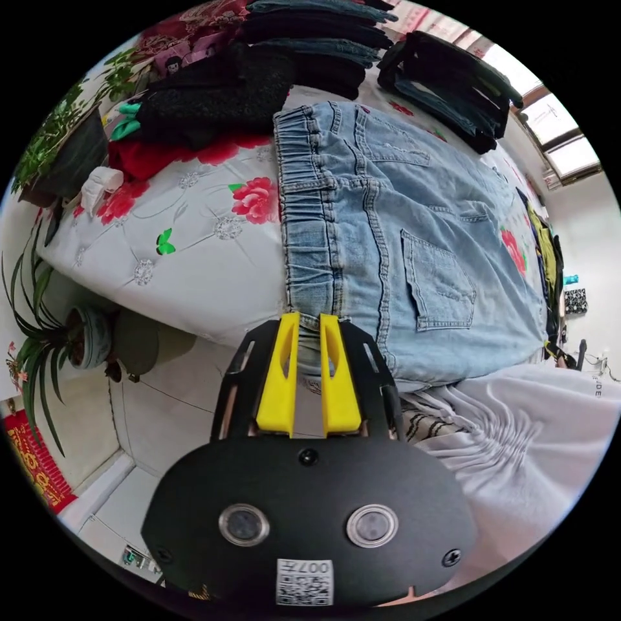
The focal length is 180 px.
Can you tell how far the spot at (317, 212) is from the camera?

about 19.2 cm

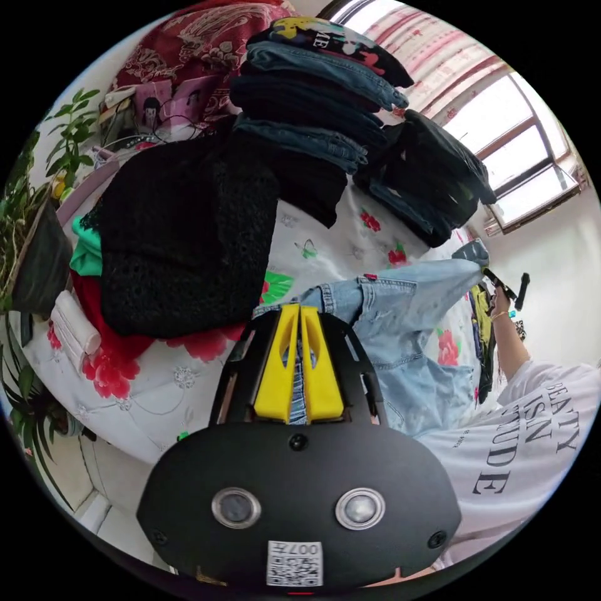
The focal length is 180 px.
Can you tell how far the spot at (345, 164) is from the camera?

about 35.2 cm

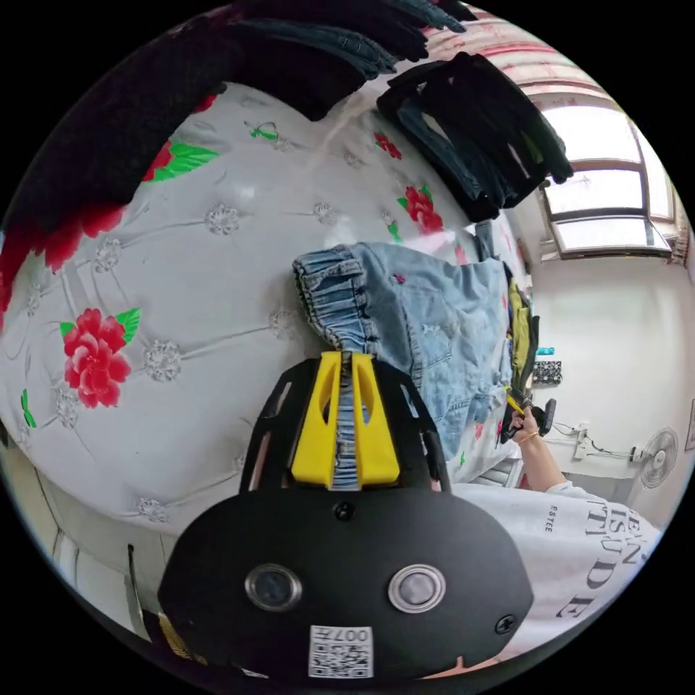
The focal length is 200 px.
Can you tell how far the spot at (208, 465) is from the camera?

about 13.7 cm

